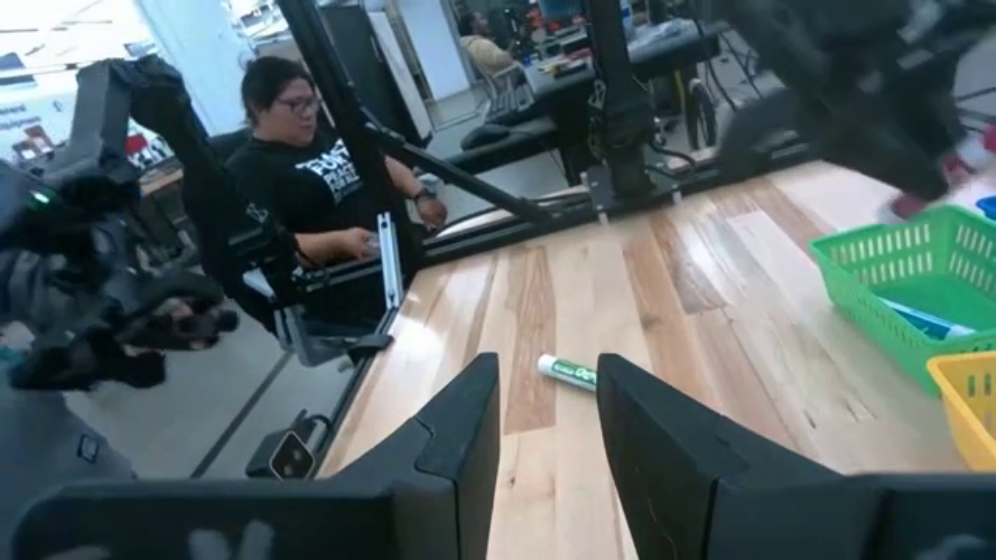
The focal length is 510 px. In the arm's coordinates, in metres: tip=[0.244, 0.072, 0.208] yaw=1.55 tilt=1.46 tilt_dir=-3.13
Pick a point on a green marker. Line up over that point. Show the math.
Green marker: pixel (557, 367)
Going straight down, the gripper lands: below the picture
Gap right in the picture ≈ -0.019 m
Gap up in the picture ≈ 0.288 m
Picture right, in the arm's axes = (cos(yaw), sin(yaw)) = (cos(1.55), sin(1.55)) = (0.021, 1.000)
Picture up, in the arm's axes = (-sin(yaw), cos(yaw)) = (-1.000, 0.021)
Move = gap right · picture right + gap up · picture up = -0.019 · (0.021, 1.000) + 0.288 · (-1.000, 0.021) = (-0.288, -0.013) m
Target = tip + move = (0.244, 0.072) + (-0.288, -0.013) = (-0.044, 0.059) m
Length of the move = √((-0.288)² + (-0.013)²) = 0.288 m
Lined up before moving (within 0.02 m)? 0.288 ≥ 0.02, so no
